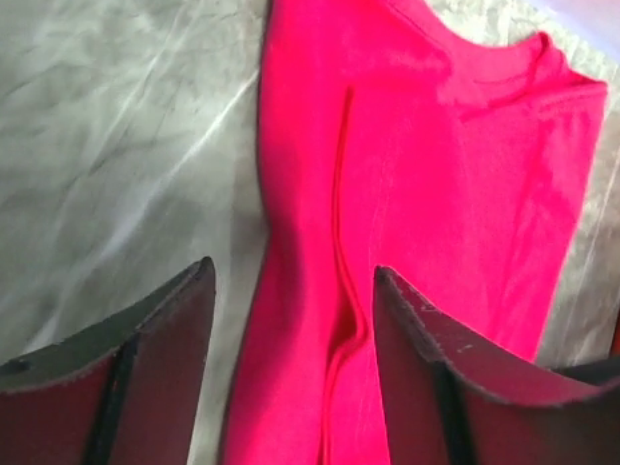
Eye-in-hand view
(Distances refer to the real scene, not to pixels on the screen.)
Pixel (368, 382) and pixel (599, 378) sit about 8.3 inches from each other.
Pixel (90, 318) and pixel (63, 229) sit about 1.1 inches from each other.
Pixel (462, 72) and pixel (175, 215) sit about 5.9 inches from each other.
Pixel (90, 318) lies at roughly 5.7 inches from the camera.
